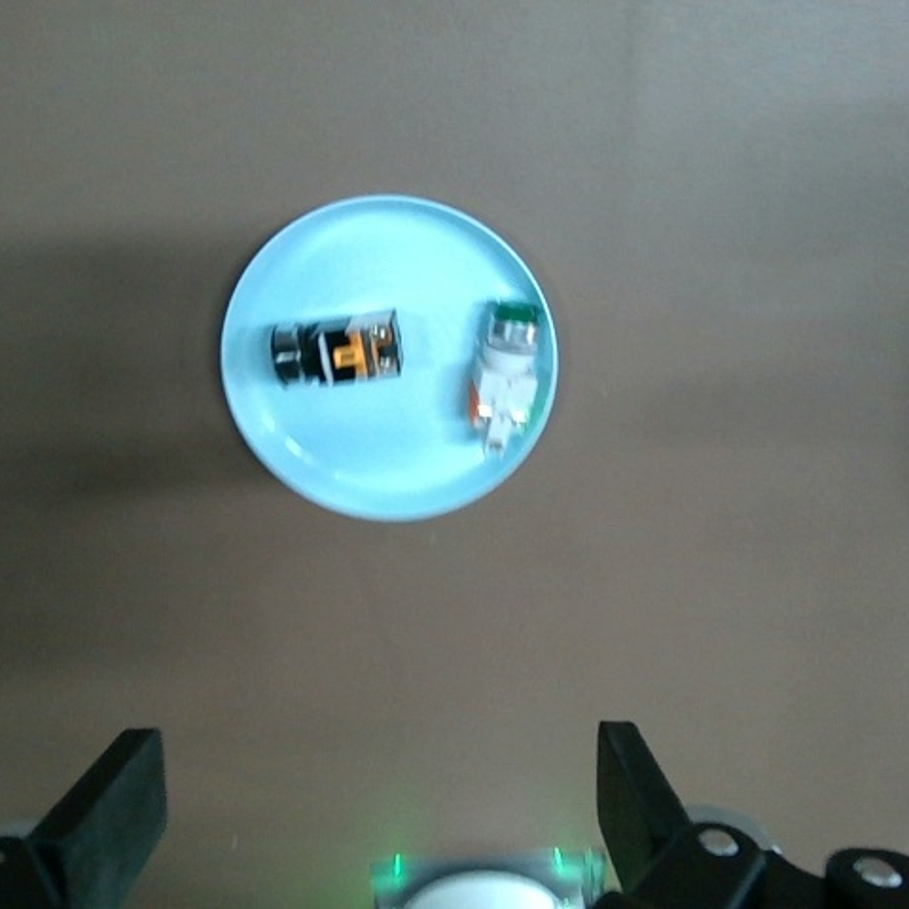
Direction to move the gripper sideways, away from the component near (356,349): right.
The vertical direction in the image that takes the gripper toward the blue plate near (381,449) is up.
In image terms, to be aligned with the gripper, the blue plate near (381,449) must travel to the right.
